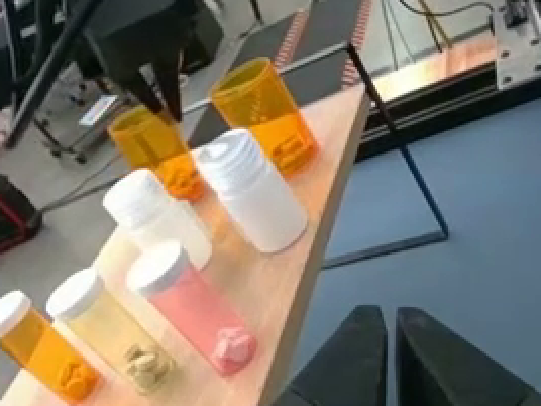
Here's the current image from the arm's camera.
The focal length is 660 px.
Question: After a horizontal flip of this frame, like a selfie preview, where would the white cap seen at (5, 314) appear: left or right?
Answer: right

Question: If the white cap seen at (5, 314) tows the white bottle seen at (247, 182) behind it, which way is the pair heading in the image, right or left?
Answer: left

